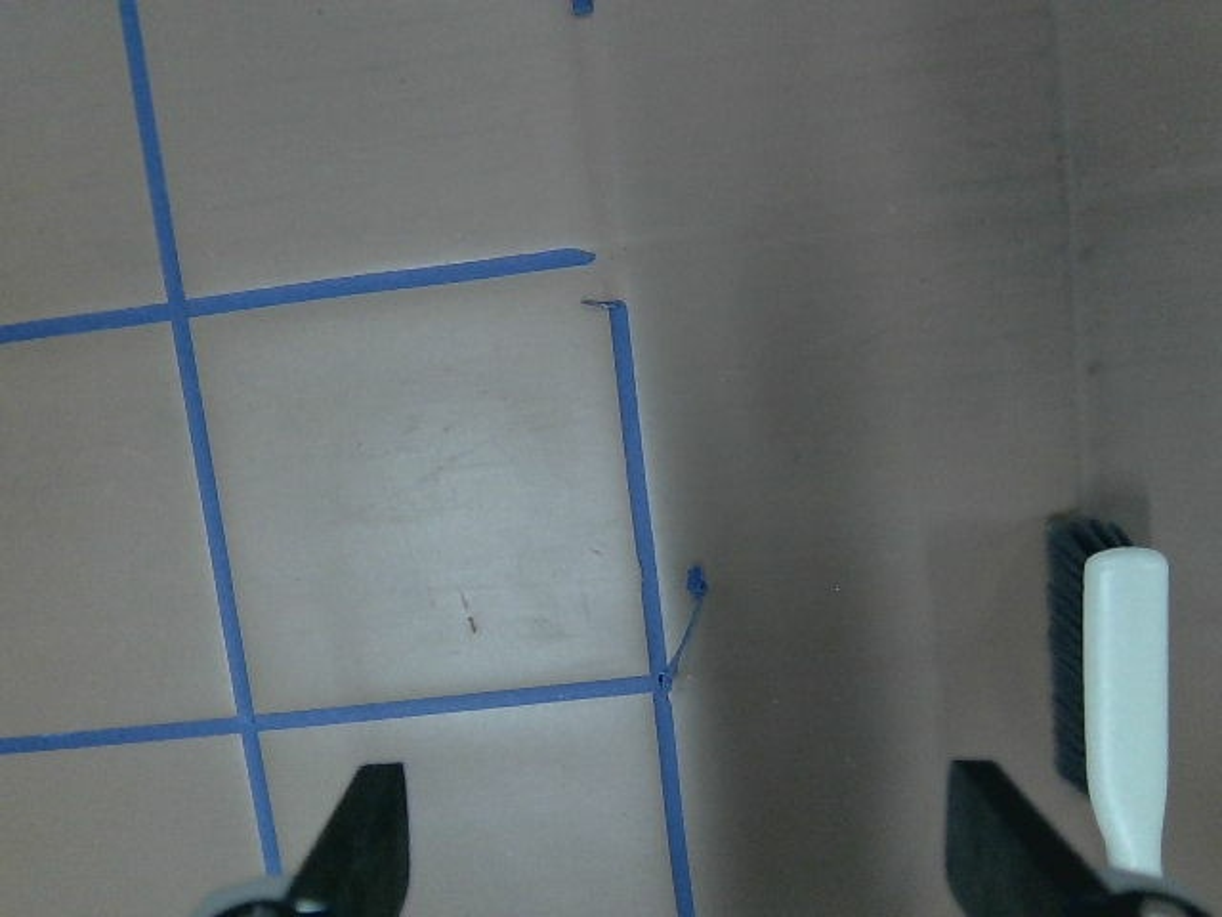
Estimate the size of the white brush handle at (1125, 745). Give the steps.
Physical size ≈ 16.5 cm
Opposite edges: (1125, 549), (1125, 870)
Size in the image = 870 - 549 = 321 px
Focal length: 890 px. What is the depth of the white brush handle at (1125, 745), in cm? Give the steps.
Depth = focal length · physical size / size in the image = 890 · 16.5 / 321 = 45.7 cm
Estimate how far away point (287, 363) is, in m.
0.49
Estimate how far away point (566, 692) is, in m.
0.50
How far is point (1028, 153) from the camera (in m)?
0.46
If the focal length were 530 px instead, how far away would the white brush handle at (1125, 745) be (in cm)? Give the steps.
Depth = focal length · physical size / size in the image = 530 · 16.5 / 321 = 27.2 cm
